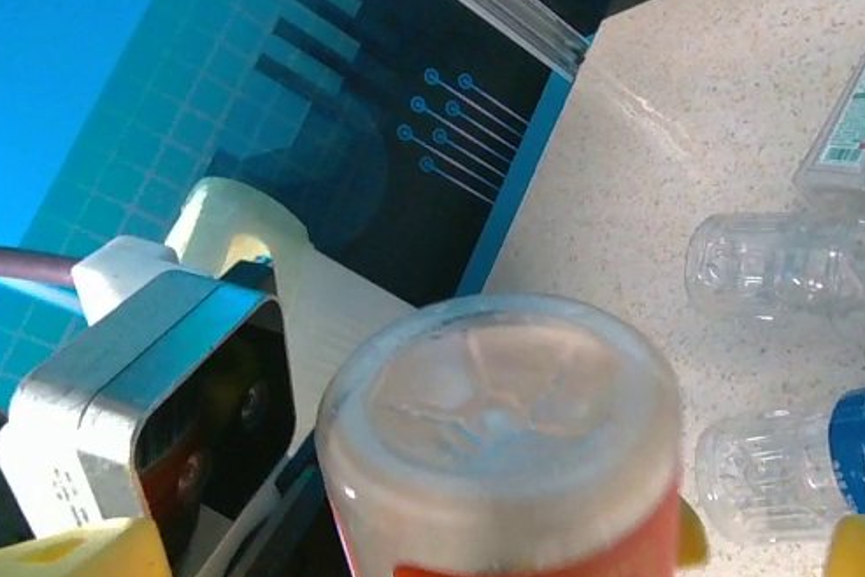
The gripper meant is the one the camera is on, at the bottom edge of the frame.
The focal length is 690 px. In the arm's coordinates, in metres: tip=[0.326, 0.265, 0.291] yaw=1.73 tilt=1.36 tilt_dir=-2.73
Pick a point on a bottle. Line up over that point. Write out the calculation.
Bottle: at (507, 483)
Where the gripper would land: (493, 551)
Offset right in the image ≈ 0.008 m
Offset up in the image ≈ 0.005 m
Image right, in the arm's axes = (cos(yaw), sin(yaw)) = (cos(1.73), sin(1.73)) = (-0.159, 0.987)
Image up, in the arm's axes = (-sin(yaw), cos(yaw)) = (-0.987, -0.159)
Move = offset right × image right + offset up × image up = 0.008 × (-0.159, 0.987) + 0.005 × (-0.987, -0.159) = (-0.006, 0.007) m
Goal = tip + move = (0.326, 0.265) + (-0.006, 0.007) = (0.320, 0.272) m
Length of the move = √((-0.006)² + 0.007²) = 0.009 m
Already lined up (within 0.02 m)? 0.009 < 0.02, so yes
